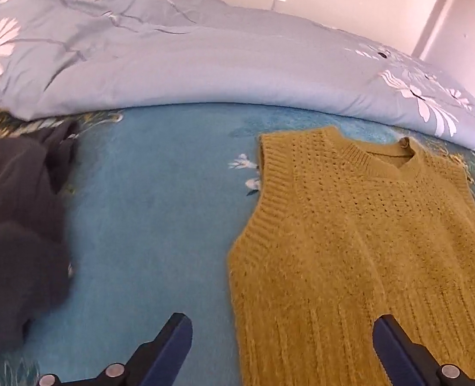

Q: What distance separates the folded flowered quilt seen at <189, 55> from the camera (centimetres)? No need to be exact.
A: About 44 centimetres
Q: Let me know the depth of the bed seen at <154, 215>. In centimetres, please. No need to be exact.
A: About 26 centimetres
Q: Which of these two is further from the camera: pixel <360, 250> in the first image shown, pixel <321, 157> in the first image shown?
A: Pixel <321, 157> in the first image shown
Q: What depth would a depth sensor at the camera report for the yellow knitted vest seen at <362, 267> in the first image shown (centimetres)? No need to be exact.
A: About 21 centimetres
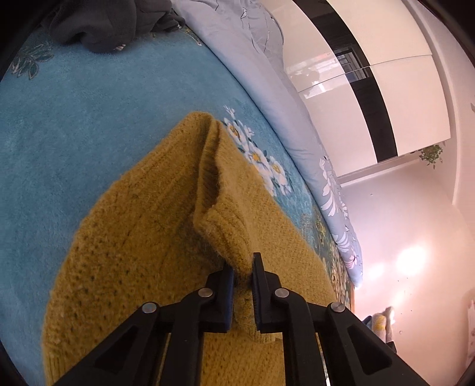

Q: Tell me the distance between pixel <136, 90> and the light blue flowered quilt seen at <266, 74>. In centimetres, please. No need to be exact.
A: About 45 centimetres
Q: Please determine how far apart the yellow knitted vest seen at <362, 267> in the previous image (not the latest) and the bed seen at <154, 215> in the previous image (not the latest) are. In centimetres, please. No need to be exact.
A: About 21 centimetres
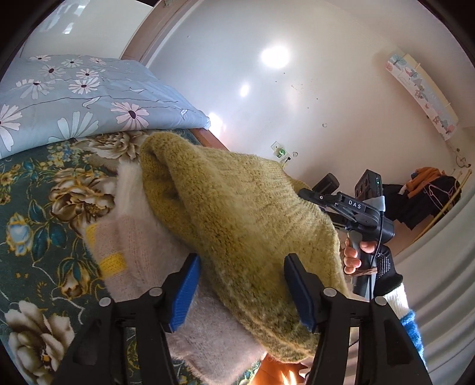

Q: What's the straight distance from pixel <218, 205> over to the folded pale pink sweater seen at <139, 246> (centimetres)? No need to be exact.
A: About 6 centimetres
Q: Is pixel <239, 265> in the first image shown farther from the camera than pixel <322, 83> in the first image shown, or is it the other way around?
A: Pixel <322, 83> in the first image shown
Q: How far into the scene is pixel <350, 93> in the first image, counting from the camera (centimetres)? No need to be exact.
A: About 42 centimetres
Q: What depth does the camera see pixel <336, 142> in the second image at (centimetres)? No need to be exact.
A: About 161 centimetres
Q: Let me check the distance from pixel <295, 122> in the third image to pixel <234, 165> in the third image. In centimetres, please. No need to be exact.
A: About 163 centimetres
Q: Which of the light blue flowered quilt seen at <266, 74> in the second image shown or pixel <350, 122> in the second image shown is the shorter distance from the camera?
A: The light blue flowered quilt seen at <266, 74> in the second image shown
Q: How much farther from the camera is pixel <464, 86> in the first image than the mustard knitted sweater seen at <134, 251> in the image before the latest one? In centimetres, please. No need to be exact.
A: 182 centimetres
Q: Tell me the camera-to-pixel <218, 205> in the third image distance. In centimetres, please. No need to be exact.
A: About 12 centimetres
